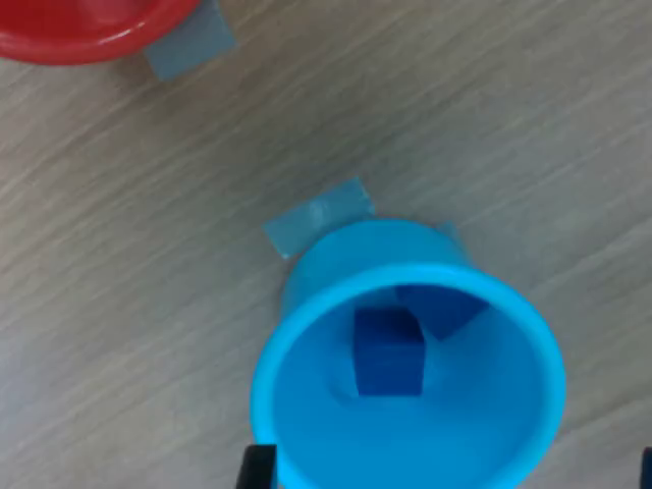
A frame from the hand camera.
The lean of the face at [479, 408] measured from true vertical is 1 deg.
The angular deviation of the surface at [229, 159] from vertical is 90 deg.
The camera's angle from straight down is 21 deg.
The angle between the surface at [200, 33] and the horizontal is 1 deg.
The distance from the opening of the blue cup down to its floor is 0.07 m.
